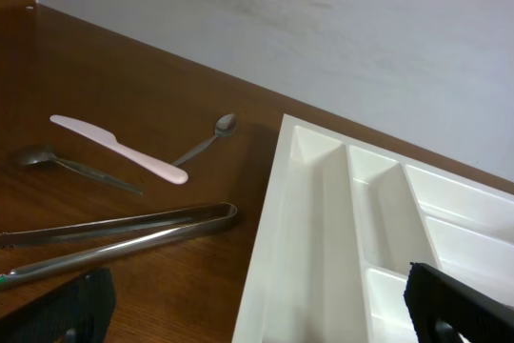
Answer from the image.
Relative to the gripper, the spoon located at column 227, row 123 is on the left.
Looking down the gripper's axis, the fingertips are behind the spoon located at column 227, row 123 by thirty-eight centimetres.
